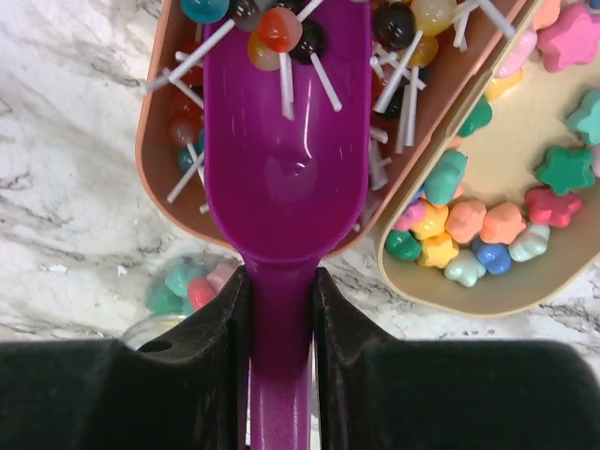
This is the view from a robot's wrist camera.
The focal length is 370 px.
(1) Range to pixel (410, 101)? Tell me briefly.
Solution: Close to 5.8 inches.
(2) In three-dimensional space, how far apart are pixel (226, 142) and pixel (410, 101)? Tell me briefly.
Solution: About 2.9 inches.
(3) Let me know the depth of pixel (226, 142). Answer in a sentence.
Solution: Pixel (226, 142) sits about 5.7 inches away.
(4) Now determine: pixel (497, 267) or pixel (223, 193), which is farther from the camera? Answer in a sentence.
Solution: I'd go with pixel (497, 267).
